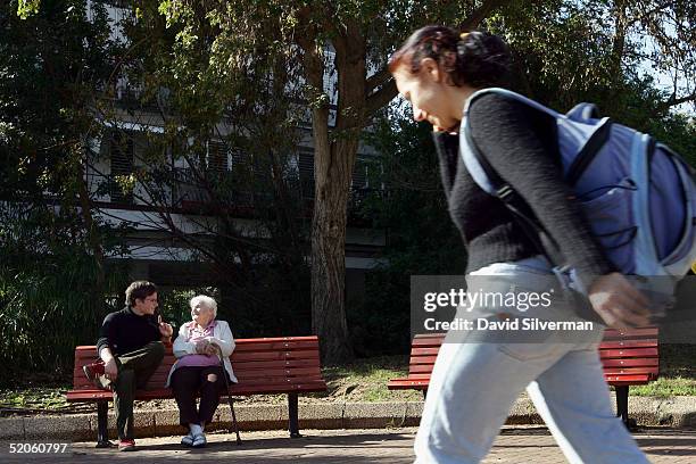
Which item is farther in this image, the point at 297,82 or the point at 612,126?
the point at 297,82

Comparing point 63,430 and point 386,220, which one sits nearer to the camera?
point 63,430

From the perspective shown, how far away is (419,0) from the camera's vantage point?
14.9m

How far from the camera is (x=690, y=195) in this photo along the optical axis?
9.82 feet

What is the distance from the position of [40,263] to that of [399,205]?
745cm

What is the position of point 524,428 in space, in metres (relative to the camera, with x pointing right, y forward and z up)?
(1.60, 11.05, -1.78)

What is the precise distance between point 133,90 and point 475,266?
18.0 meters

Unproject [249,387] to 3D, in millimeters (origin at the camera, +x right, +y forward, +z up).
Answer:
(-889, 11016, -1403)

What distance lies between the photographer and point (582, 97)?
18.1 metres

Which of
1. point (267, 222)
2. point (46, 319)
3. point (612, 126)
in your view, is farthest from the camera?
point (267, 222)

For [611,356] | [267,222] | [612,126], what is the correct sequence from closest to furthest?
[612,126]
[611,356]
[267,222]

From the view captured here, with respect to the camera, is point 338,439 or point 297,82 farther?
point 297,82

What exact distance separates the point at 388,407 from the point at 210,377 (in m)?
2.01

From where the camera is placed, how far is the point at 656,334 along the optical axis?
1065cm

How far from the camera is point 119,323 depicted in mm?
10664

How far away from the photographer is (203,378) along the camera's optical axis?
10.6 metres

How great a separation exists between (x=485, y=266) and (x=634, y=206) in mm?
441

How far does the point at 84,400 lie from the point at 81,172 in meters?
8.20

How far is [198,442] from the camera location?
10.1 metres

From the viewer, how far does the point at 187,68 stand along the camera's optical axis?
15328 mm

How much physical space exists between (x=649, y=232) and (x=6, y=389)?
13.0 meters

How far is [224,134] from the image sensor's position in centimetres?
1994

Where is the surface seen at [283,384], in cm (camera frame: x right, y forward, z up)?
(-58, 1101, -138)
